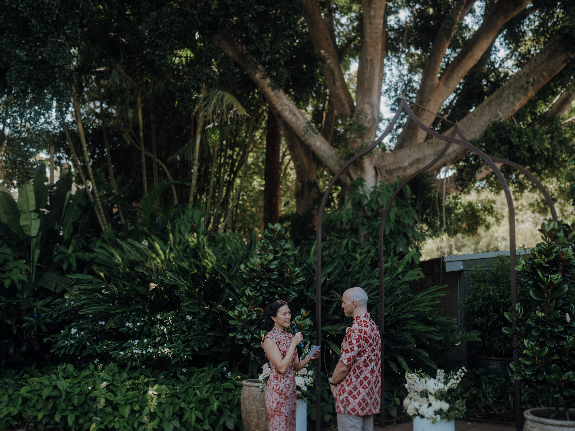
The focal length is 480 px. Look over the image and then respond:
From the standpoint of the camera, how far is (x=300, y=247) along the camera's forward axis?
984 cm

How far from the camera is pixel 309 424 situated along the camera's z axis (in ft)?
18.1

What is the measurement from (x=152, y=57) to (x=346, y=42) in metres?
6.55

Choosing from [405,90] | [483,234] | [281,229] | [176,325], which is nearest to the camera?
[281,229]

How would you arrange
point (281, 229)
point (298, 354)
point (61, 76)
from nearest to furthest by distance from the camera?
1. point (298, 354)
2. point (281, 229)
3. point (61, 76)

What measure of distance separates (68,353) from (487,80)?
9867 mm

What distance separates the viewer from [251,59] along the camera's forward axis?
8.59 metres

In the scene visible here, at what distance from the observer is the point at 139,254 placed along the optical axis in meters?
7.46

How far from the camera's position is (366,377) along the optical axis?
3393 millimetres

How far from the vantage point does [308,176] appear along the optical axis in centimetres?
1116

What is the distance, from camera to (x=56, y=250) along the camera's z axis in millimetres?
8228

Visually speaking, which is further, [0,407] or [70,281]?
[70,281]

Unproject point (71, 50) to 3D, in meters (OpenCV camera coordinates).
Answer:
(-3.88, -2.97, 8.81)

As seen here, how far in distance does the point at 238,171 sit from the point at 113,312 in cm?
648

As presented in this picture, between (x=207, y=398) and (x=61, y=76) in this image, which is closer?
(x=207, y=398)

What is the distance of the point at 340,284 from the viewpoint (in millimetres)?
6454

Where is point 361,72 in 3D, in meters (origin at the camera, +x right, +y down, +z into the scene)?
(1.44, -2.79, 9.32)

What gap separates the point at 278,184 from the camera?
41.9ft

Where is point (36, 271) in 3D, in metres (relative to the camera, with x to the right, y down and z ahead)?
(-4.21, 0.94, 8.22)

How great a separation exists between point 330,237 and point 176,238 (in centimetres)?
276

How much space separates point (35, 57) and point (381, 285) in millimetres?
6039

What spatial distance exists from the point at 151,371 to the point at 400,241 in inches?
178

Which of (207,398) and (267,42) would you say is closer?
(207,398)
